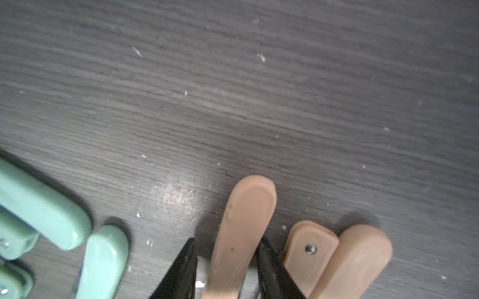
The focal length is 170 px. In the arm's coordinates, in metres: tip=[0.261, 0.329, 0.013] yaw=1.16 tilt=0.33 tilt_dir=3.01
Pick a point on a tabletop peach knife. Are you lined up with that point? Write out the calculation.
Tabletop peach knife: at (245, 212)
Going straight down, the gripper lands at: (232, 246)
Offset right in the picture ≈ 0.007 m
Offset up in the picture ≈ 0.026 m
Picture right, in the arm's axes = (cos(yaw), sin(yaw)) = (cos(1.16), sin(1.16)) = (0.399, 0.917)
Picture up, in the arm's axes = (-sin(yaw), cos(yaw)) = (-0.917, 0.399)
Move = offset right * picture right + offset up * picture up = 0.007 * (0.399, 0.917) + 0.026 * (-0.917, 0.399) = (-0.021, 0.017) m
Goal = tip + move = (0.261, 0.329) + (-0.021, 0.017) = (0.240, 0.346) m
Length of the move = sqrt((-0.021)^2 + 0.017^2) = 0.027 m
Lined up (within 0.02 m)? 0.027 >= 0.02, so no
